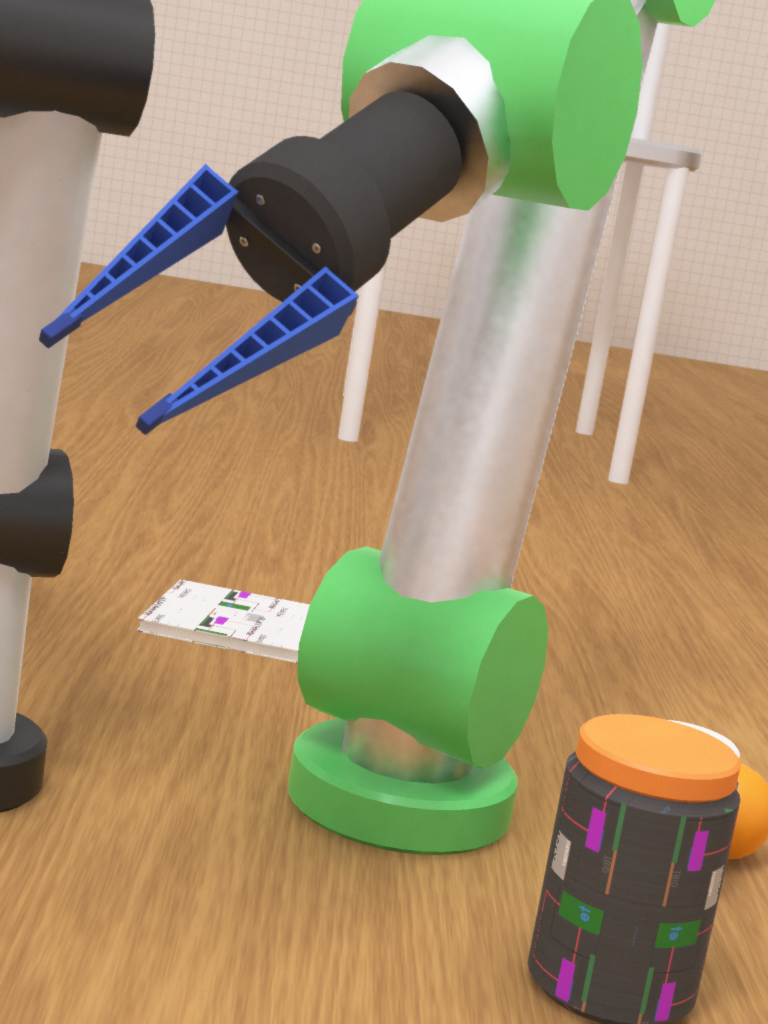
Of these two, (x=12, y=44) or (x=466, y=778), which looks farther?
(x=466, y=778)

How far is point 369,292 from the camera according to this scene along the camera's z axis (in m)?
2.217

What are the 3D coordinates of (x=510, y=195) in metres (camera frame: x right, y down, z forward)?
(0.064, -0.161, 0.839)

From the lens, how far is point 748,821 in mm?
1026

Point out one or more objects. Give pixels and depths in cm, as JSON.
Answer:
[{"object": "jar", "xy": [635, 870], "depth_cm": 80.3}]

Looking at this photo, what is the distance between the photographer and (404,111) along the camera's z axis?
77.9 cm

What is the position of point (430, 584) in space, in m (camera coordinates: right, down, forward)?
(0.028, 0.043, 0.989)

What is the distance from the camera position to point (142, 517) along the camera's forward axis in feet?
5.490

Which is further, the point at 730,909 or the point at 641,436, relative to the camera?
the point at 641,436

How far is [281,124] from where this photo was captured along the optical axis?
3.935 m

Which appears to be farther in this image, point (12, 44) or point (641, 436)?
point (641, 436)

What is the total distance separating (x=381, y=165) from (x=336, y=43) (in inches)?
129.14

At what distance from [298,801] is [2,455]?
286 mm

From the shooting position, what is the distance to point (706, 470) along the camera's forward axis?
2.497 metres

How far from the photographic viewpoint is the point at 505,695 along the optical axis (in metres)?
1.005

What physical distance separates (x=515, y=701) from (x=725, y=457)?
170.3 centimetres

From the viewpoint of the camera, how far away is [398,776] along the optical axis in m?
1.006

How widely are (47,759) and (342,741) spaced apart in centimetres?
18.6
